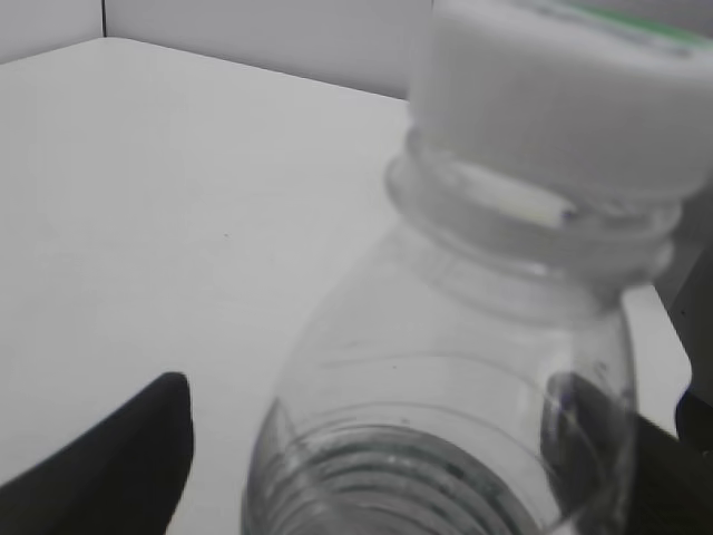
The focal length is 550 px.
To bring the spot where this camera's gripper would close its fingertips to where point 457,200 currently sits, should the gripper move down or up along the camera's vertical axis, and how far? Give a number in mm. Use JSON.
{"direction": "up", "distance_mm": 75}

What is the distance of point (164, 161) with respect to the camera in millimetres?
418

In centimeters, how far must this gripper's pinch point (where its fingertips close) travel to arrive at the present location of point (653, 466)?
5.7

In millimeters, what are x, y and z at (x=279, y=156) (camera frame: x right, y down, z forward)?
(-65, -78, 462)

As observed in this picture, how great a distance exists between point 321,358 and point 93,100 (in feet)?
1.16

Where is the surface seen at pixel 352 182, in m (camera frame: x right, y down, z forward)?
(-0.003, -0.055, 0.448)

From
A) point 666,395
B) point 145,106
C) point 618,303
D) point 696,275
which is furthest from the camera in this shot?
point 696,275

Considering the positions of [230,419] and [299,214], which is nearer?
[230,419]

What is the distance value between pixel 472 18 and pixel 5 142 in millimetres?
430

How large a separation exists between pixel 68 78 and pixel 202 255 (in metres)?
0.31

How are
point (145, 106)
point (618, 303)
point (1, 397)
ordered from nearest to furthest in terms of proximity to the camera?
point (1, 397)
point (618, 303)
point (145, 106)

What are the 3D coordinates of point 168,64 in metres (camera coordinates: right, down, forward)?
(-0.204, -0.201, 0.600)

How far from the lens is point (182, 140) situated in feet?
1.48

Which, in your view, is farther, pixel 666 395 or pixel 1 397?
pixel 666 395

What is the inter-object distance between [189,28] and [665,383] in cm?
61.2

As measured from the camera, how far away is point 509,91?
1.705 feet

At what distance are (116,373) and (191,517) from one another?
78 millimetres

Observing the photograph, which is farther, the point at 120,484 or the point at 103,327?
the point at 103,327

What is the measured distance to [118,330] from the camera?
0.875ft

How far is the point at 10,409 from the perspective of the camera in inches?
8.68

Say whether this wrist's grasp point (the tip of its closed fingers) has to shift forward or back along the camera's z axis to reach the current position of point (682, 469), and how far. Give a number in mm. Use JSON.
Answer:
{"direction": "back", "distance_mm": 41}

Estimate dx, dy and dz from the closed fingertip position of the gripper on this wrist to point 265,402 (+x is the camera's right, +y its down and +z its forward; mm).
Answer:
(-44, 34, 127)

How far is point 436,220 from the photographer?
0.42m

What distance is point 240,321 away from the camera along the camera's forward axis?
0.29 metres

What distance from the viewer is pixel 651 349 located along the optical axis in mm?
332

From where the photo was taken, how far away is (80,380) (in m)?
0.24
